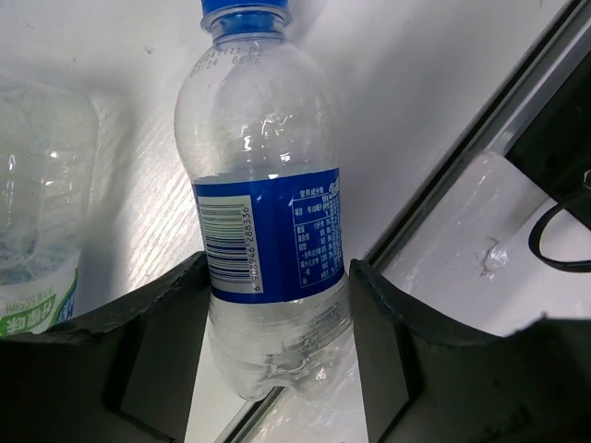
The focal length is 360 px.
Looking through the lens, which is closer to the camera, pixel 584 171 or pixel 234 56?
pixel 234 56

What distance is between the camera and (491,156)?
0.564 ft

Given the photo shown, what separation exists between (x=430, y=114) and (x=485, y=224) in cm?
6.0

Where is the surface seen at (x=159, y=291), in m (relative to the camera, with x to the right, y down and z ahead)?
(-0.037, 0.018, 0.098)

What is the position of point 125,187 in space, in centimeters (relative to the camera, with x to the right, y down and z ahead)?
(-8.1, -1.8, 17.1)

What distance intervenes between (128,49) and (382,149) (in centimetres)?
12.3

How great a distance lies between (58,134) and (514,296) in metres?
0.237

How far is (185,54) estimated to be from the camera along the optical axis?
0.524 ft

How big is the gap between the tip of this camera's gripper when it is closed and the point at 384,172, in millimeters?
70

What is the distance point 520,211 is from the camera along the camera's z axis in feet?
0.583

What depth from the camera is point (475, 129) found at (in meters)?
0.174

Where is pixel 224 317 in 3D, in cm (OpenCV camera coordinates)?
(-2.1, 2.7, 10.7)

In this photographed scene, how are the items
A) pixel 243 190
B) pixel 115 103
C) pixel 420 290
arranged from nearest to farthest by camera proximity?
pixel 243 190
pixel 115 103
pixel 420 290

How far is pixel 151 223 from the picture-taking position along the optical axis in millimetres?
175

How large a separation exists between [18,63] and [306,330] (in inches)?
6.60

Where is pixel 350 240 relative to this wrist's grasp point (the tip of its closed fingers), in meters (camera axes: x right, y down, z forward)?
(0.034, -0.009, 0.033)

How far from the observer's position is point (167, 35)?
158 millimetres

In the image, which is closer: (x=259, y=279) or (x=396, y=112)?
(x=259, y=279)

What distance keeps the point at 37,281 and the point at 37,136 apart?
7.2 centimetres

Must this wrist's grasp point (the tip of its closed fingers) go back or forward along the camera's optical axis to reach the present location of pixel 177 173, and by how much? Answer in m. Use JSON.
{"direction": "forward", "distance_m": 0.021}

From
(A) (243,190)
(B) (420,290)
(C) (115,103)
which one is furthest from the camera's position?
(B) (420,290)

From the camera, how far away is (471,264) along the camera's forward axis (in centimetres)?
18.2

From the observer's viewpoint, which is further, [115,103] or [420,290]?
[420,290]

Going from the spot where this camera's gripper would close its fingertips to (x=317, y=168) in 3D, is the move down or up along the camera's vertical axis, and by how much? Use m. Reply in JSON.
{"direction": "up", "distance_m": 0.036}

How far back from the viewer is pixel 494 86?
6.67 inches

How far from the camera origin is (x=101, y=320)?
0.254 feet
